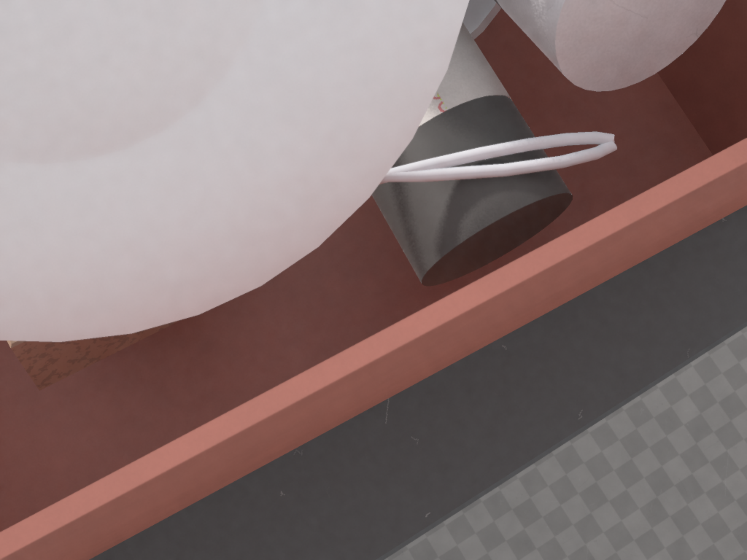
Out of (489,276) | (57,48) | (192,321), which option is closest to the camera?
(489,276)

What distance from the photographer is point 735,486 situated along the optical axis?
1.120m

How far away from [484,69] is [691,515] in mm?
1046

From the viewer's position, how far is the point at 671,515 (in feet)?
3.645

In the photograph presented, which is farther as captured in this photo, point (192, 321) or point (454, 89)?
point (192, 321)

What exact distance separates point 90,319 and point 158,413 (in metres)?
0.103

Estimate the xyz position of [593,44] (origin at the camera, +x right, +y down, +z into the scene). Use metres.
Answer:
(0.063, -0.067, 0.215)

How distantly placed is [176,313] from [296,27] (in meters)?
0.090

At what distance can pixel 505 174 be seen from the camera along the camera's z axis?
23.4 cm

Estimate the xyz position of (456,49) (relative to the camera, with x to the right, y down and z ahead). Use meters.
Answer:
(0.028, -0.077, 0.252)

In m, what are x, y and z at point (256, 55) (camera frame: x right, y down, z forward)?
(-0.032, -0.062, 0.207)

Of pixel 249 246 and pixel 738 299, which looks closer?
pixel 249 246

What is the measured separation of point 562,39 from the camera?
8.23 inches

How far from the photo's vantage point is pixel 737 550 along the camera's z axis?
3.609 feet

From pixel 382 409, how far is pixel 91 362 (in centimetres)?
12.0

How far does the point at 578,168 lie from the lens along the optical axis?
13.37 inches

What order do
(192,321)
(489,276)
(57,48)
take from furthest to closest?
(192,321) > (57,48) > (489,276)

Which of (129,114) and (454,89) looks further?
(454,89)

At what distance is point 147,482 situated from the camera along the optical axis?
0.496 ft

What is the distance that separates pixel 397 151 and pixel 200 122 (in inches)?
2.22

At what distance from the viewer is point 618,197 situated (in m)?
0.337

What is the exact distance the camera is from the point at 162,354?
1.056 ft

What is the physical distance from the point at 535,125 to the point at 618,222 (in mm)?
195
